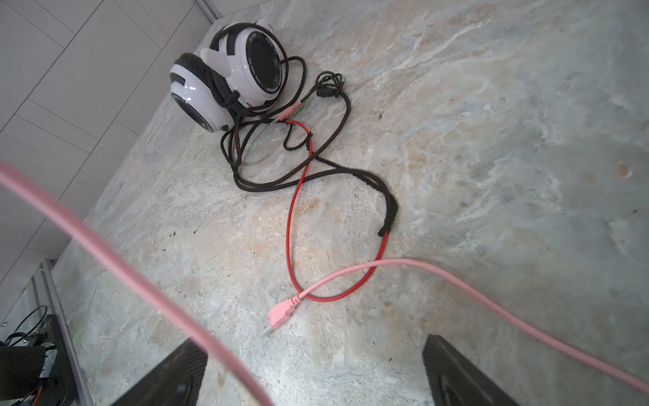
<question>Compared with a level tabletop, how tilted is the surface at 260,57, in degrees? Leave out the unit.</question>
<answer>87</answer>
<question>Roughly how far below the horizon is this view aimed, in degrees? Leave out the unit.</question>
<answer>54</answer>
